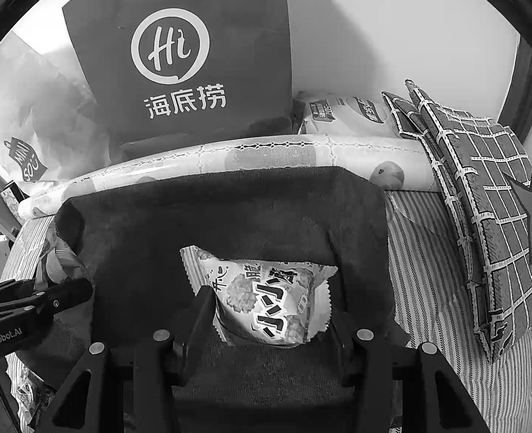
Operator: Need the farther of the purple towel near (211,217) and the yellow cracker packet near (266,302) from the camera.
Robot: The purple towel
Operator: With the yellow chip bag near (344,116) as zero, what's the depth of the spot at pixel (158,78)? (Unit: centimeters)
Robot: -6.0 cm
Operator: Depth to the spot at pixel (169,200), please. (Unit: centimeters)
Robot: 21.3 cm
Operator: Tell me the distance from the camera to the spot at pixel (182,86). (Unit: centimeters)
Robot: 19.3 cm
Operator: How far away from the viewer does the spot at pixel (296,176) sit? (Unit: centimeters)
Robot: 19.9 cm
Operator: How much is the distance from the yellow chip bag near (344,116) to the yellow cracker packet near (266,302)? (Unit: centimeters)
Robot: 24.0 cm
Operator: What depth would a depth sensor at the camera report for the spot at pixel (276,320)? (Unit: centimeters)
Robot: 8.3 cm
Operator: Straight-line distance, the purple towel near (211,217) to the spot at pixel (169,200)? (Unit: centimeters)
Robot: 4.9 cm
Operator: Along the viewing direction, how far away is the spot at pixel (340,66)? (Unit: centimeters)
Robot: 26.0 cm
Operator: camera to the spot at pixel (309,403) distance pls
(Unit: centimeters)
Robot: 10.7 cm
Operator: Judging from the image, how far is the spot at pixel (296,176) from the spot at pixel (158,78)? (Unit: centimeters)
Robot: 17.4 cm
